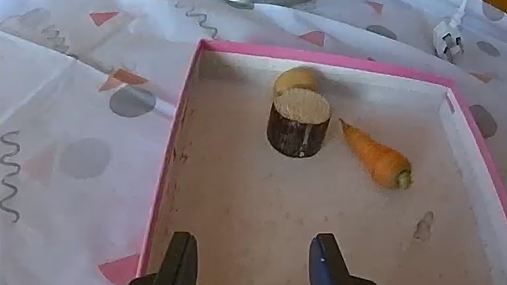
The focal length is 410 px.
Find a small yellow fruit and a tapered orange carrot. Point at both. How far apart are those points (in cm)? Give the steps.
Small yellow fruit: pixel (300, 76), depth ≈ 25.6 cm
Tapered orange carrot: pixel (388, 169), depth ≈ 21.5 cm
Offset across the image ≈ 7.1 cm
Depth offset = 25.6 − 21.5 = 4.1 cm
Straight-line distance = √(offset across the image² + depth offset²) = √(7.1² + 4.1²) = 8.2 cm
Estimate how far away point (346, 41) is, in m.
0.318
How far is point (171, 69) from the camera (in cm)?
28.2
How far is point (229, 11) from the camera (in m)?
0.340
